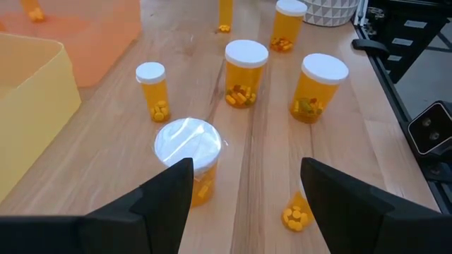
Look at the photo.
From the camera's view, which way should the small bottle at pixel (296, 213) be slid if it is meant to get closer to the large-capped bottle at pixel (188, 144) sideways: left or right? left
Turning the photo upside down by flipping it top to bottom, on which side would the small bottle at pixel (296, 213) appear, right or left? right
